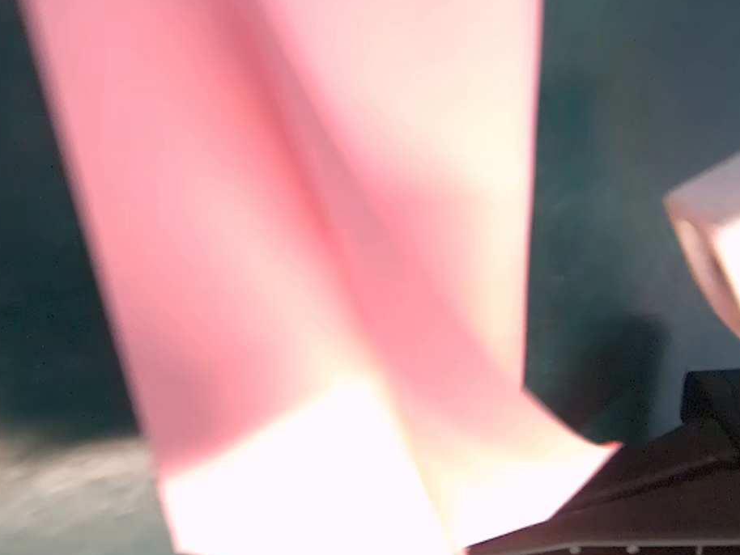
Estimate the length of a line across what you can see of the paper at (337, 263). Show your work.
True size ≈ 9.7 cm
Opposite edges: (104, 297), (527, 237)
Size in pixels = √((527 − 104)² + (297 − 237)²) = 427 px
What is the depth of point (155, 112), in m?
0.093
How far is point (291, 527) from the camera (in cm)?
13.8
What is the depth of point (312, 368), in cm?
12.4
